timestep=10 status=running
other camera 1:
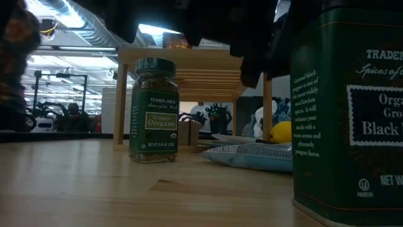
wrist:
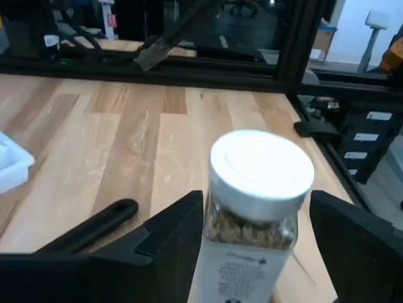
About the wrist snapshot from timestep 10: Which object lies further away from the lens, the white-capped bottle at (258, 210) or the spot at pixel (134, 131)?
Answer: the spot at pixel (134, 131)
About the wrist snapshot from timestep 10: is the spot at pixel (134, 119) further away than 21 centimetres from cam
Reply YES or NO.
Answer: YES
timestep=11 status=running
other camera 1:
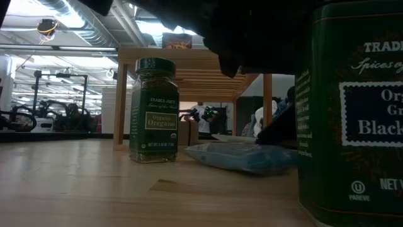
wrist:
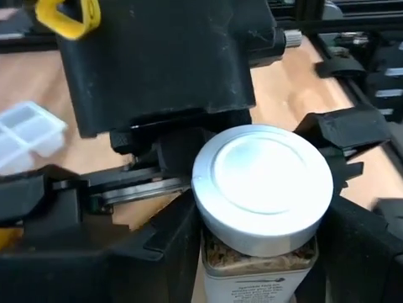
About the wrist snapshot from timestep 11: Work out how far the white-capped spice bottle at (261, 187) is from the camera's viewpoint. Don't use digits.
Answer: eight centimetres
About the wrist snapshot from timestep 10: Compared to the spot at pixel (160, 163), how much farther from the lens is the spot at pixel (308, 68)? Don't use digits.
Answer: thirteen centimetres
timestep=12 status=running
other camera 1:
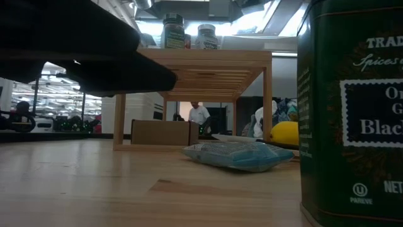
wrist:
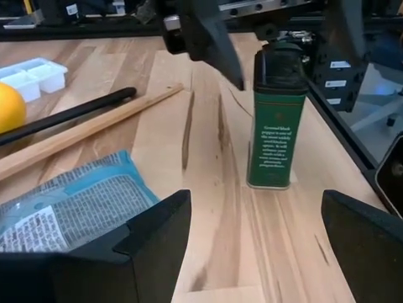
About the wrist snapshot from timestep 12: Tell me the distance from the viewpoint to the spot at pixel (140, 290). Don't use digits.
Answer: six centimetres
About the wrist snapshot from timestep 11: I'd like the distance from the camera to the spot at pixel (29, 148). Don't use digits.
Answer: twenty-four centimetres
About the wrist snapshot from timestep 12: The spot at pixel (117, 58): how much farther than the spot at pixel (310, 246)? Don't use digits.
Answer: twenty-seven centimetres
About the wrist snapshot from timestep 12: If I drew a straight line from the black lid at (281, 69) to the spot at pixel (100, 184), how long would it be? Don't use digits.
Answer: fourteen centimetres
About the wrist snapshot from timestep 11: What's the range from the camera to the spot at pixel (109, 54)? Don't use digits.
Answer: nine centimetres
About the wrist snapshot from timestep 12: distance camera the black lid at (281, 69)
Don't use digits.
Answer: seventeen centimetres
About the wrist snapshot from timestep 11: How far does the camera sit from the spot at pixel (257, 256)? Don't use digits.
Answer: nine centimetres
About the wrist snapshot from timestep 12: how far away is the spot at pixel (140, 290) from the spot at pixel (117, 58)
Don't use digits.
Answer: forty-two centimetres
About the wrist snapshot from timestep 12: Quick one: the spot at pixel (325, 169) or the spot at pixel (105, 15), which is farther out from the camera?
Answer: the spot at pixel (105, 15)
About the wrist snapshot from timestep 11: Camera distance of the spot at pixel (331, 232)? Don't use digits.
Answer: eight centimetres
